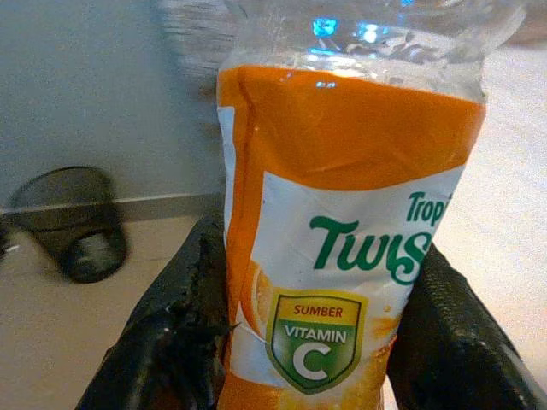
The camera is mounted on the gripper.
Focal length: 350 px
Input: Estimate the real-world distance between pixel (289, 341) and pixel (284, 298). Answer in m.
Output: Best guess: 0.008 metres.
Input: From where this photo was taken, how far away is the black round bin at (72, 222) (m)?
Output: It's roughly 0.923 metres from the lens.
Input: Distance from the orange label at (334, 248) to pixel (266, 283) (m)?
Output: About 0.014 metres apart.
